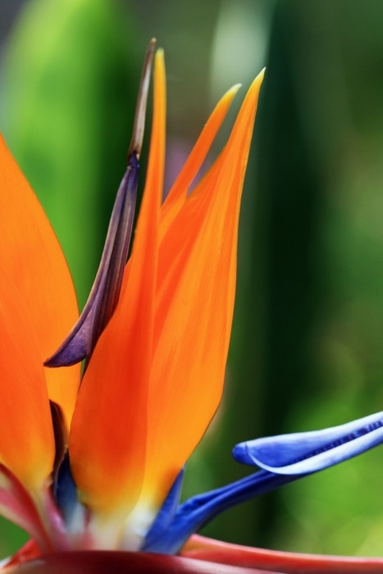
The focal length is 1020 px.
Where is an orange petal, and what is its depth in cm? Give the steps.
Pixel: (122, 359)
Edges: (99, 510), (161, 54)
Size in pixels = sqrt((161 - 99)^2 + (510 - 54)^2) = 460 px
True size ≈ 9.2 cm
Depth = focal length * true size / size in pixels = 1020 * 9.2 / 460 = 20.4 cm
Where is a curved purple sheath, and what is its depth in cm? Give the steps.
Pixel: (111, 248)
Edges: (79, 362), (155, 42)
Size in pixels = sqrt((155 - 79)^2 + (362 - 42)^2) = 329 px
True size ≈ 6.5 cm
Depth = focal length * true size / size in pixels = 1020 * 6.5 / 329 = 20.2 cm
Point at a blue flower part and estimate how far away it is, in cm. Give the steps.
Pixel: (207, 510)
Edges: (142, 548), (298, 477)
Size in pixels = sqrt((298 - 142)^2 + (548 - 477)^2) = 171 px
True size ≈ 3.8 cm
Depth = focal length * true size / size in pixels = 1020 * 3.8 / 171 = 22.7 cm
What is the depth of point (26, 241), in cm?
21.7
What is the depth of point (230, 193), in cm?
20.9
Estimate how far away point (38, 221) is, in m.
0.22
